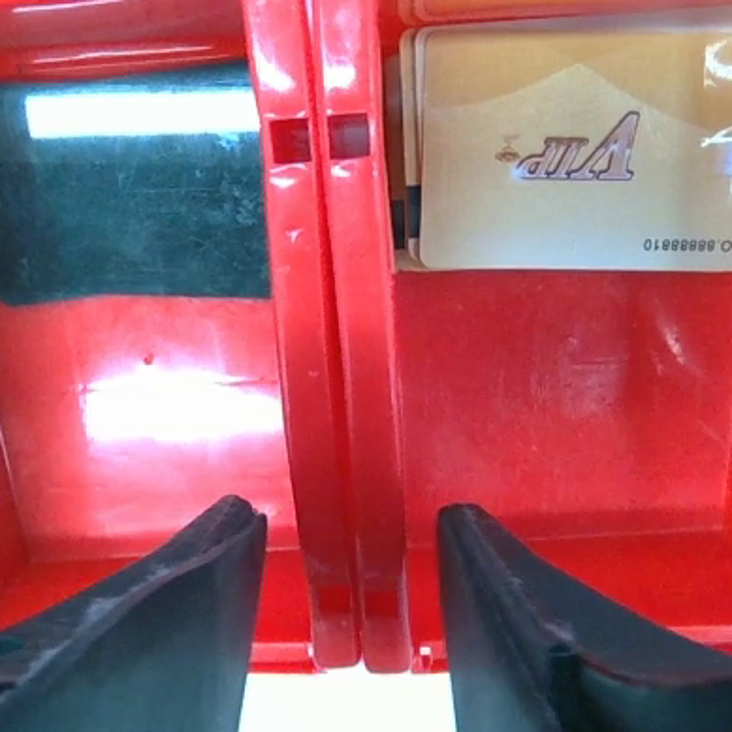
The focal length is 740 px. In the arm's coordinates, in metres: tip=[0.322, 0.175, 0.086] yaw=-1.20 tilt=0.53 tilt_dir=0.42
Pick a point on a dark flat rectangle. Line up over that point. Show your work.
Dark flat rectangle: pixel (104, 189)
Spot straight below the gripper: (348, 512)
Gap right in the picture ≈ -0.064 m
Gap up in the picture ≈ 0.060 m
Picture right, in the arm's axes = (cos(yaw), sin(yaw)) = (cos(-1.20), sin(-1.20)) = (0.362, -0.932)
Picture up, in the arm's axes = (-sin(yaw), cos(yaw)) = (0.932, 0.362)
Move = gap right · picture right + gap up · picture up = -0.064 · (0.362, -0.932) + 0.060 · (0.932, 0.362) = (0.033, 0.081) m
Target = tip + move = (0.322, 0.175) + (0.033, 0.081) = (0.355, 0.256) m
Length of the move = √(0.033² + 0.081²) = 0.087 m
Lined up to begin with (within 0.02 m)? 0.087 ≥ 0.02, so no
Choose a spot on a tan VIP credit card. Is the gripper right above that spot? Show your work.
Tan VIP credit card: pixel (601, 153)
Spot straight below the gripper: (348, 512)
Gap right in the picture ≈ 0.057 m
Gap up in the picture ≈ 0.069 m
Picture right, in the arm's axes = (cos(yaw), sin(yaw)) = (cos(-1.20), sin(-1.20)) = (0.362, -0.932)
Picture up, in the arm's axes = (-sin(yaw), cos(yaw)) = (0.932, 0.362)
Move = gap right · picture right + gap up · picture up = 0.057 · (0.362, -0.932) + 0.069 · (0.932, 0.362) = (0.085, -0.028) m
Target = tip + move = (0.322, 0.175) + (0.085, -0.028) = (0.407, 0.147) m
Length of the move = √(0.085² + (-0.028)²) = 0.089 m
Lined up (within 0.02 m)? 0.089 ≥ 0.02, so no
